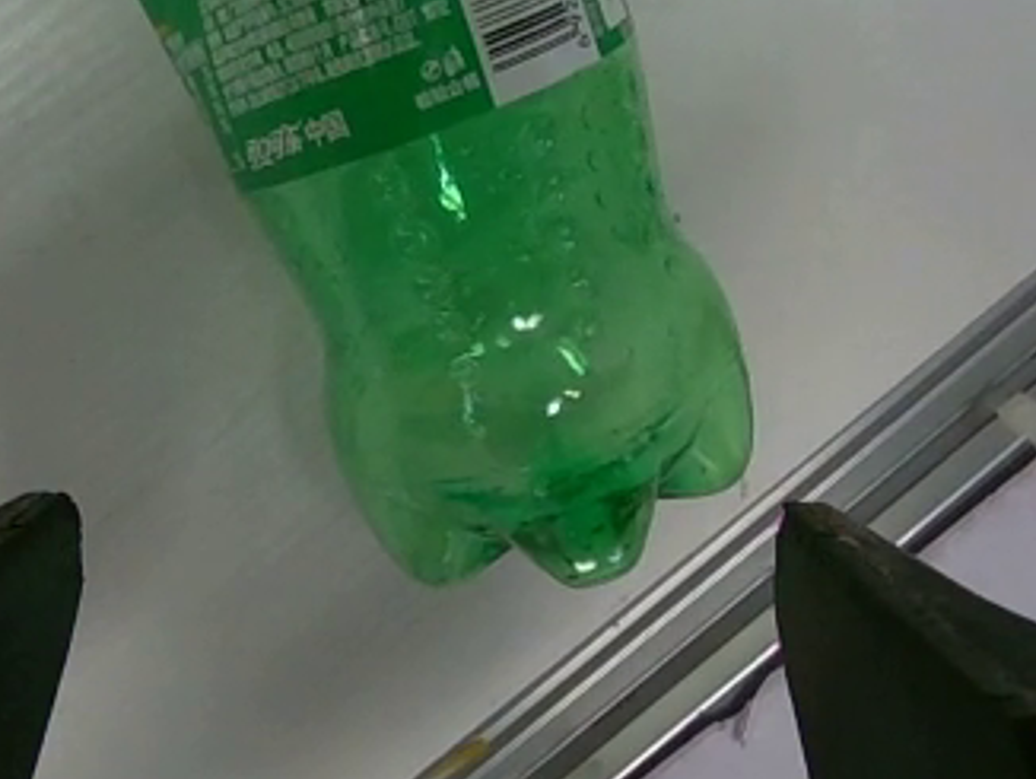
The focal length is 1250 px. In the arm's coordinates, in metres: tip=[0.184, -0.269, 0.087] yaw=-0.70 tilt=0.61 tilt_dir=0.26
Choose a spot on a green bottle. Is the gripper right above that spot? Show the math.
Green bottle: pixel (386, 11)
Spot straight below the gripper: (361, 448)
Offset right in the image ≈ 0.002 m
Offset up in the image ≈ 0.058 m
Image right, in the arm's axes = (cos(yaw), sin(yaw)) = (cos(-0.70), sin(-0.70)) = (0.765, -0.644)
Image up, in the arm's axes = (-sin(yaw), cos(yaw)) = (0.644, 0.765)
Move = offset right × image right + offset up × image up = 0.002 × (0.765, -0.644) + 0.058 × (0.644, 0.765) = (0.039, 0.043) m
Goal = tip + move = (0.184, -0.269) + (0.039, 0.043) = (0.223, -0.226) m
Distance to move = √(0.039² + 0.043²) = 0.058 m
Lined up (within 0.02 m)? 0.058 ≥ 0.02, so no
